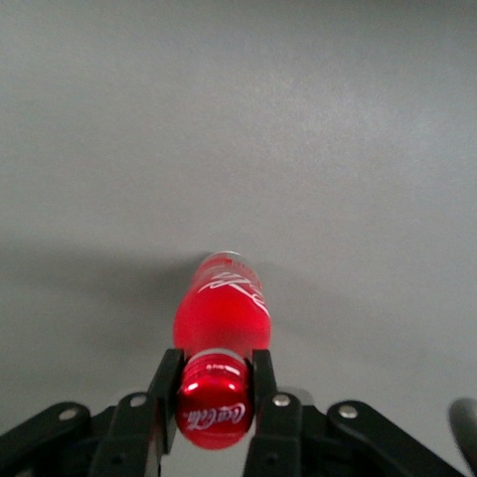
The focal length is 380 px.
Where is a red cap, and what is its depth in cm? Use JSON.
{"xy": [214, 411], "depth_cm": 12.0}
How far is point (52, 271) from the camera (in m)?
0.308
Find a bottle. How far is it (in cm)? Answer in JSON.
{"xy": [223, 317], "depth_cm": 16.4}
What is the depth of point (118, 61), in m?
0.288
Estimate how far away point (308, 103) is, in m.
0.299
